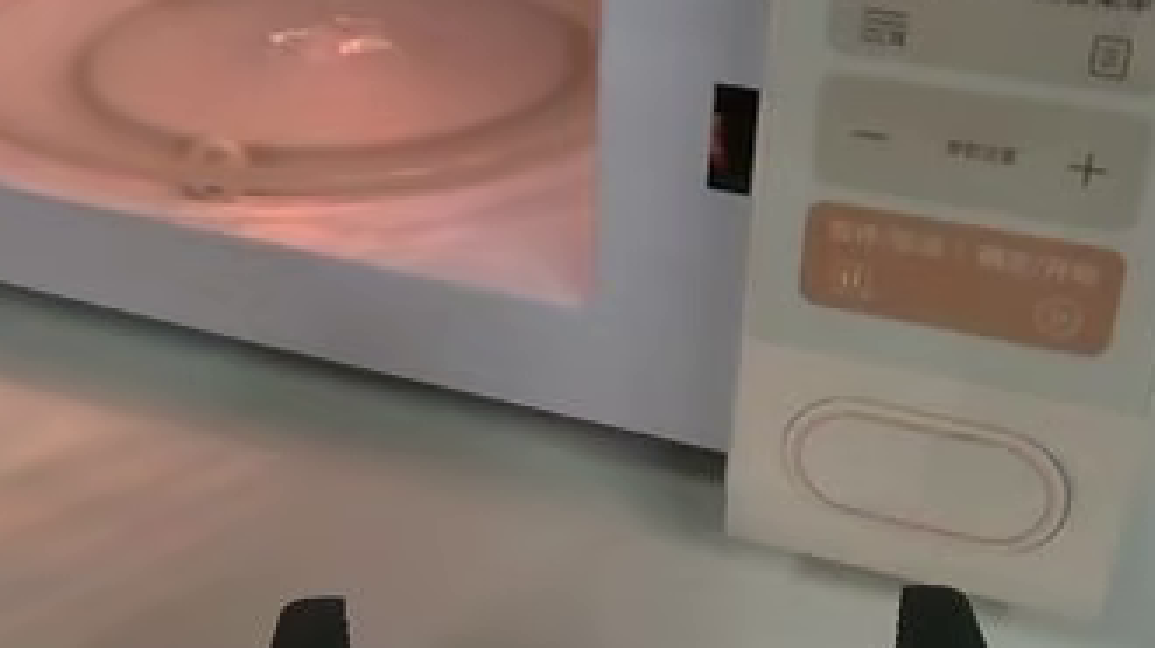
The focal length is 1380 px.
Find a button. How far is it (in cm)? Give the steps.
Location: (960, 481)
Opposite edges: (789, 445), (1070, 503)
Size in the image = sqrt((1070 - 789)^2 + (503 - 445)^2) = 287 px
Physical size: about 5.7 cm
Depth = focal length * physical size / size in the image = 1380 * 5.7 / 287 = 27.4 cm
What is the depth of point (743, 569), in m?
0.32
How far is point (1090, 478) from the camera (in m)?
0.27
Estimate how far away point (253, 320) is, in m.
0.37
